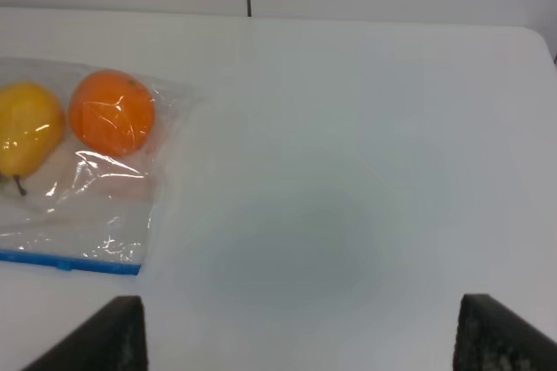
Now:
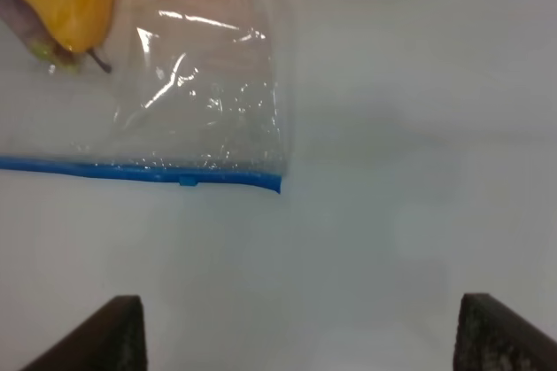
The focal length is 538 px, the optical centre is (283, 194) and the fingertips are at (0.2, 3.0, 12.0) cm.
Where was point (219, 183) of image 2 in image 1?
[89, 268]
